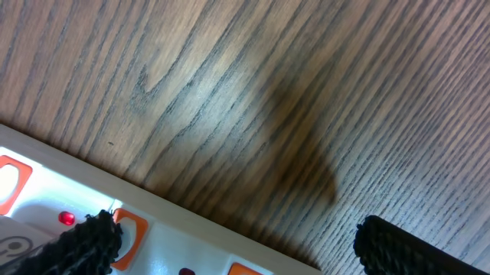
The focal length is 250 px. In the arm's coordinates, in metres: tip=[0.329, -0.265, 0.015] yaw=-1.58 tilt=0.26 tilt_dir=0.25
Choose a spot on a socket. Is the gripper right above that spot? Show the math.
Socket: pixel (176, 230)
Going straight down, the gripper lands at: (246, 200)
Offset right in the picture ≈ -0.028 m
Offset up in the picture ≈ -0.006 m
Picture right, in the arm's axes = (cos(yaw), sin(yaw)) = (cos(-1.58), sin(-1.58)) = (-0.009, -1.000)
Picture up, in the arm's axes = (-sin(yaw), cos(yaw)) = (1.000, -0.009)
Move = offset right × picture right + offset up × picture up = -0.028 × (-0.009, -1.000) + (-0.006) × (1.000, -0.009) = (-0.006, 0.028) m
Goal = tip + move = (0.329, -0.265) + (-0.006, 0.028) = (0.323, -0.237) m
Length of the move = √((-0.006)² + 0.028²) = 0.029 m
Lined up (within 0.02 m)? 0.029 ≥ 0.02, so no
